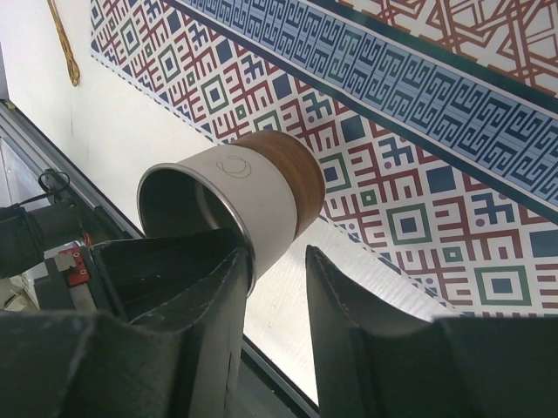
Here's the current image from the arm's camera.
the patterned placemat at (477, 250) left/right of gripper	Right
lateral correction for the cup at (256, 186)	Left 0.009 meters
